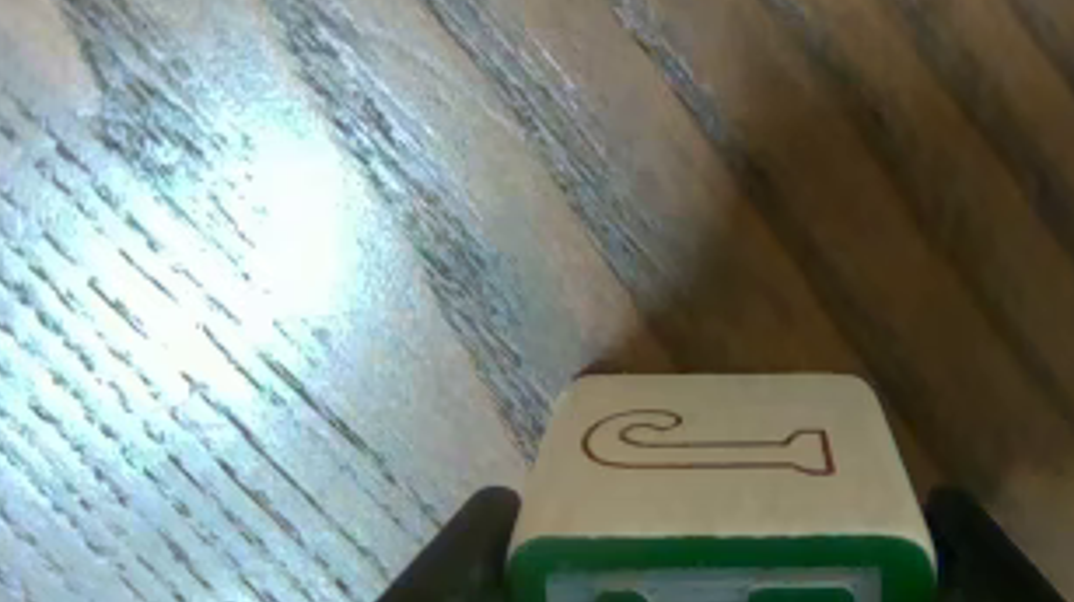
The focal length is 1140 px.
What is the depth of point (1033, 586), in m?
0.07
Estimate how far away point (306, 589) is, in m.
0.11
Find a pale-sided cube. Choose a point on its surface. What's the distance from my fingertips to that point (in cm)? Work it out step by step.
Where the fingertips would meet: pixel (690, 557), depth ≈ 9.5 cm
Pale-sided cube: pixel (718, 568), depth ≈ 7.5 cm
Ahead = object depth − fingertip depth = 7.5 − 9.5 = -2.0 cm
Right of the fingertips ≈ 0.2 cm
Down from the fingertips ≈ -0.6 cm
Distance = √(ahead² + right² + down²) = √((-2.0)² + 0.2² + (-0.6)²) = 2.1 cm
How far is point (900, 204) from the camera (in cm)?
10.3
